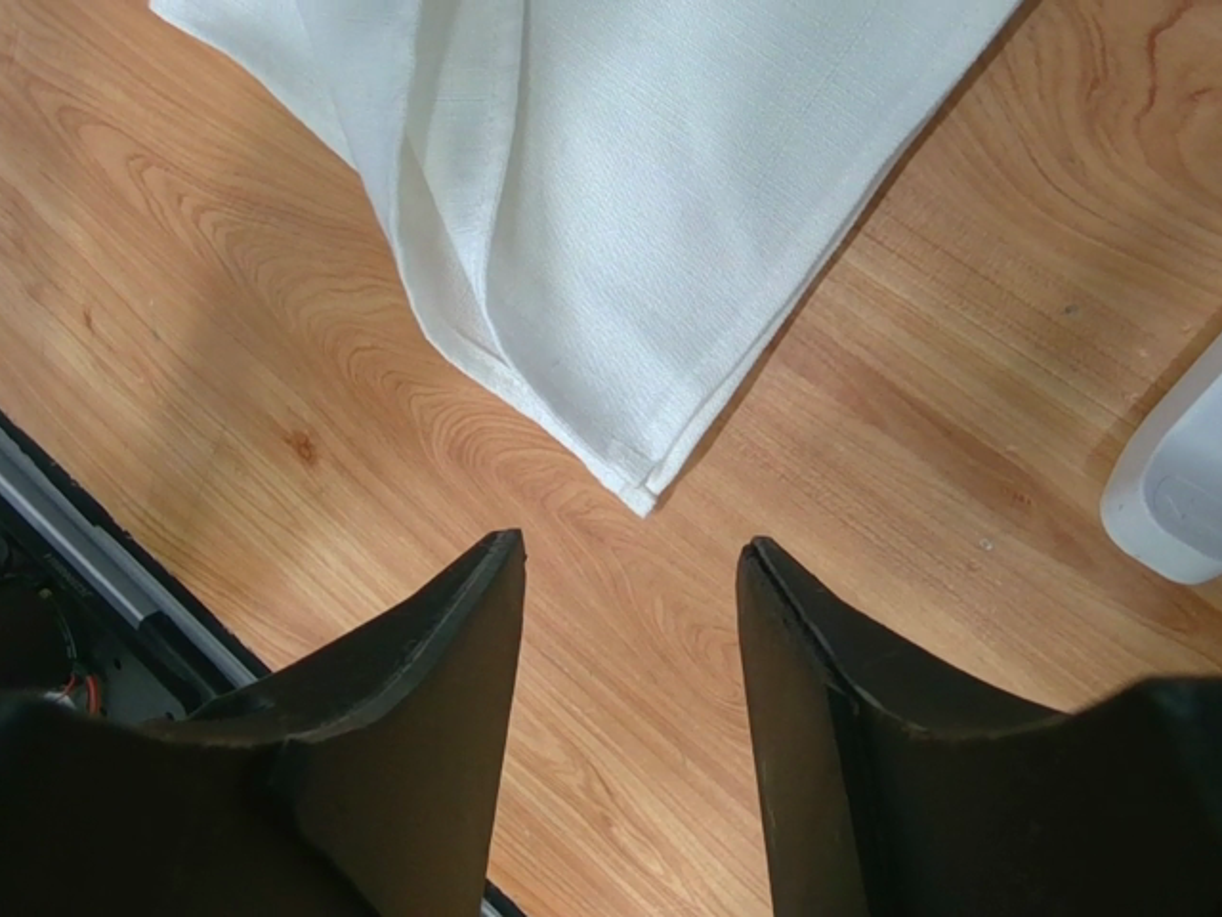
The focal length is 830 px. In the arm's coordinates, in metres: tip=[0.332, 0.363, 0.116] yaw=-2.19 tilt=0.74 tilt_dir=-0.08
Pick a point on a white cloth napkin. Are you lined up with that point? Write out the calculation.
White cloth napkin: at (625, 153)
Spot straight below the gripper: (779, 429)
Gap right in the picture ~ -0.047 m
Gap up in the picture ~ 0.077 m
Picture right, in the arm's axes = (cos(yaw), sin(yaw)) = (cos(-2.19), sin(-2.19)) = (-0.580, -0.814)
Picture up, in the arm's axes = (-sin(yaw), cos(yaw)) = (0.814, -0.580)
Move = gap right * picture right + gap up * picture up = -0.047 * (-0.580, -0.814) + 0.077 * (0.814, -0.580) = (0.090, -0.006) m
New position = tip + move = (0.332, 0.363) + (0.090, -0.006) = (0.422, 0.357) m
Length of the move = sqrt(0.090**2 + (-0.006)**2) = 0.090 m
Lined up (within 0.02 m)? 0.090 >= 0.02, so no
